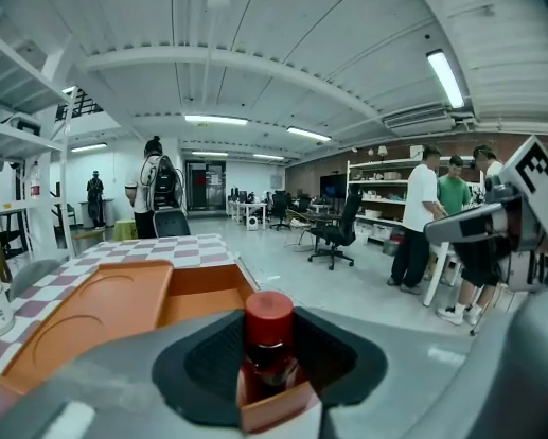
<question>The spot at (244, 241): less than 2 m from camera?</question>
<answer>no</answer>
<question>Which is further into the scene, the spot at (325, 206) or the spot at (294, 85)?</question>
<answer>Farther: the spot at (325, 206)</answer>
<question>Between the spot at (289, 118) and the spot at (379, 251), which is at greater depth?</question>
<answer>Looks like the spot at (289, 118).</answer>
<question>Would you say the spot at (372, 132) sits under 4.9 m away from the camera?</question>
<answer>yes</answer>
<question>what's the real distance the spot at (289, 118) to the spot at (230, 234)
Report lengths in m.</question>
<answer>Around 3.04 m, point to point.</answer>
